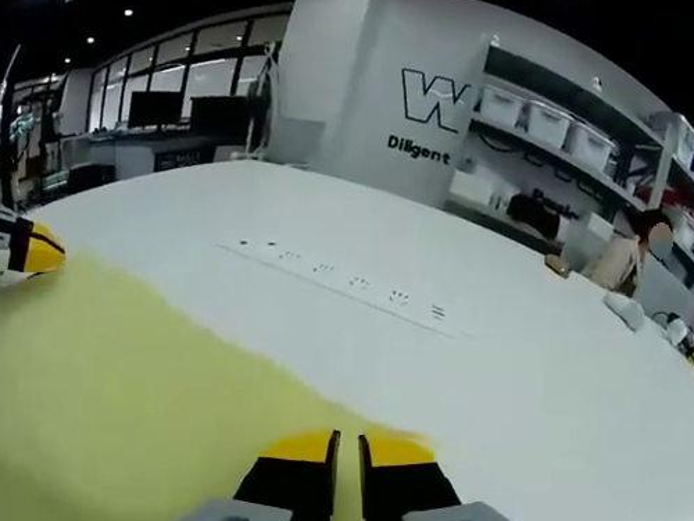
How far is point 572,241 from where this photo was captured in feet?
4.807

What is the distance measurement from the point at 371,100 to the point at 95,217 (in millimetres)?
2366

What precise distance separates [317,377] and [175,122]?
3.074m

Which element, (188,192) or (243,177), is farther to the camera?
(243,177)

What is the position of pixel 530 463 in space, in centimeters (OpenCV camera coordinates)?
(12.4, 12.8, 13.0)

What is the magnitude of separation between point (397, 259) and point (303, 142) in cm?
193.8

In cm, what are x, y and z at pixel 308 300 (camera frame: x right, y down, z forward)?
(-3.3, 3.5, 25.1)

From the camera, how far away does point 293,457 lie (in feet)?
0.252

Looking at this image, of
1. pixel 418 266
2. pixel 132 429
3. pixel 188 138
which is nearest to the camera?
pixel 132 429

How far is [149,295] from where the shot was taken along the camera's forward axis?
0.200 meters

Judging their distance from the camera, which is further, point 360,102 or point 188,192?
point 360,102

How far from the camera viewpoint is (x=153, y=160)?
1.588 m

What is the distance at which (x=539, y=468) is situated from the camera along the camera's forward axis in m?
0.125

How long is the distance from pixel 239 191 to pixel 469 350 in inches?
19.47

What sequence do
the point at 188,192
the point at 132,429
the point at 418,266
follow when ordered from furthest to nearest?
the point at 188,192 → the point at 418,266 → the point at 132,429

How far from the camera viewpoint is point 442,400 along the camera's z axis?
0.574ft

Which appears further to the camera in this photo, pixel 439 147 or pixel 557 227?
pixel 439 147

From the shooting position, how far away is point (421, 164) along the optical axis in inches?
89.63

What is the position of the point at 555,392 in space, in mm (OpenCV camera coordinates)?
(195, 113, 200)

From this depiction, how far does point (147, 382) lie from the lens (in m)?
0.127

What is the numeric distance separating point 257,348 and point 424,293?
19.5 centimetres

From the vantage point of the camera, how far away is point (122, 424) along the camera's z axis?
0.098 meters

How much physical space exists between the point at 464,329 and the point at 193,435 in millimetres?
245
